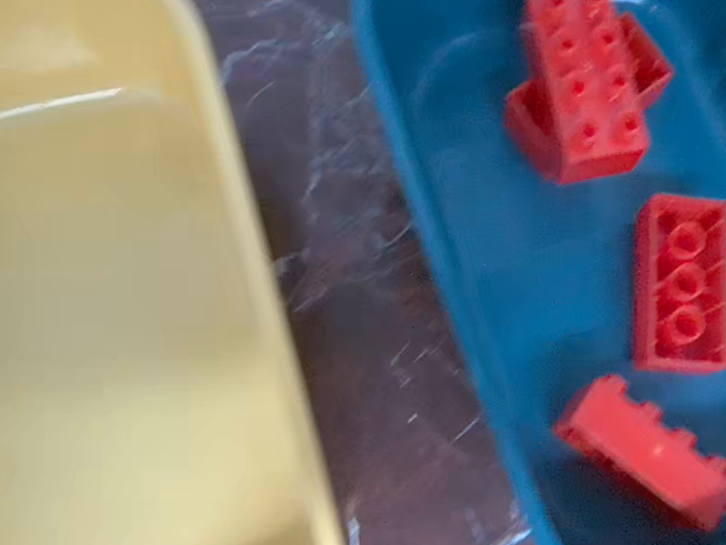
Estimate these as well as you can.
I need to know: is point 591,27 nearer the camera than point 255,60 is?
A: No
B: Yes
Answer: B
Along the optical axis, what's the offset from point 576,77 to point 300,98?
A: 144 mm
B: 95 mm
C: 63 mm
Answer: C
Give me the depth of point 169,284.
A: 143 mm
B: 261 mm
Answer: B
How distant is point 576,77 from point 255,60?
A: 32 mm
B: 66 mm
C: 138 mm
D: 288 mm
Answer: C
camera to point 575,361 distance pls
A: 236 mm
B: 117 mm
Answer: A
